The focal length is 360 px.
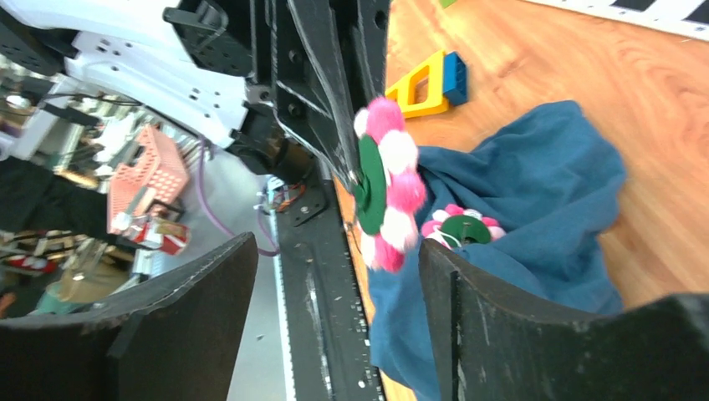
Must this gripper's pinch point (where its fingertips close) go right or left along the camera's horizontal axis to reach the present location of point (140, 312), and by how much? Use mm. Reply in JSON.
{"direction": "left", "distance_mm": 36}

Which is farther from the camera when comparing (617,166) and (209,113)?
(209,113)

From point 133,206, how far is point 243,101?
509 mm

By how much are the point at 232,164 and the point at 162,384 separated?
74.4 centimetres

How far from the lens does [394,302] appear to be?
0.808 feet

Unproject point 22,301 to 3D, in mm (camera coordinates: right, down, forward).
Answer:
(-3063, 958, 3313)

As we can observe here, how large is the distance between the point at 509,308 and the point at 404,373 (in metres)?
0.200

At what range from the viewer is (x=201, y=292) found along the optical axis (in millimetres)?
96

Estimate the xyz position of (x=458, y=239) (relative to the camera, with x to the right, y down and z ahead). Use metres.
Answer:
(0.086, 0.033, 0.286)

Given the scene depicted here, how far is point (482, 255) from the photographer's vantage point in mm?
259

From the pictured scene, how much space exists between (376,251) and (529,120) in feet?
0.967

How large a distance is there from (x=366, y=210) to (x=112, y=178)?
1124mm

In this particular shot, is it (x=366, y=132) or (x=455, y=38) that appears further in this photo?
(x=455, y=38)

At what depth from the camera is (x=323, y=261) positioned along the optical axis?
0.495 meters

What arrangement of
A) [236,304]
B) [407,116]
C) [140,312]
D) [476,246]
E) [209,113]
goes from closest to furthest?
[140,312] < [236,304] < [476,246] < [209,113] < [407,116]

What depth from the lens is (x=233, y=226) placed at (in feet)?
2.201

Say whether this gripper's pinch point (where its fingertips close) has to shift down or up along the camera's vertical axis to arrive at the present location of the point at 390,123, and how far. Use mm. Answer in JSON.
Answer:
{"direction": "up", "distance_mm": 48}

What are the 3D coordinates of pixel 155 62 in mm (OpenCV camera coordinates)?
(-236, -165, 431)

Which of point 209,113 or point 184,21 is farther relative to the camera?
point 209,113

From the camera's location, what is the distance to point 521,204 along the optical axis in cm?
33.1

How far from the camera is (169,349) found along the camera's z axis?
0.080m

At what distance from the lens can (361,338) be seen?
0.412 m

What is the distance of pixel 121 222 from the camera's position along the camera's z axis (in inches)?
26.82

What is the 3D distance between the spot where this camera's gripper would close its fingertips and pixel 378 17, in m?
0.112

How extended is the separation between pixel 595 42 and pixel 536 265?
0.949 ft

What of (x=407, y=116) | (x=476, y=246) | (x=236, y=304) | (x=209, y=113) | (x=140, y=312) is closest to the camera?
(x=140, y=312)

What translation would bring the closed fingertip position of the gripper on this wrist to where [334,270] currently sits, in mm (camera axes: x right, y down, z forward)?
(-15, 78, 330)
